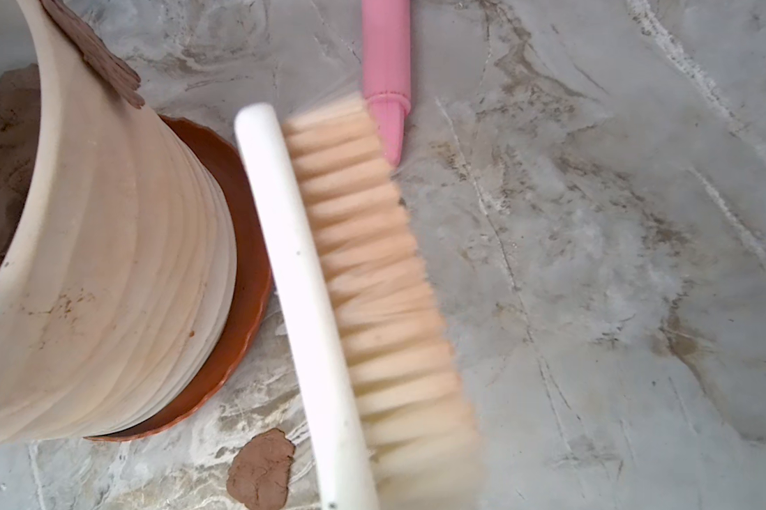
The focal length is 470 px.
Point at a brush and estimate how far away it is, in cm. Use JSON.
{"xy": [381, 396], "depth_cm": 9.0}
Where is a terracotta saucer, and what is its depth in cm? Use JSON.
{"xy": [246, 323], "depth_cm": 29.1}
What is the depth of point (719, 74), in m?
0.281
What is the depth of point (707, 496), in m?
0.244
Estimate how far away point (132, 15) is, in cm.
39.8
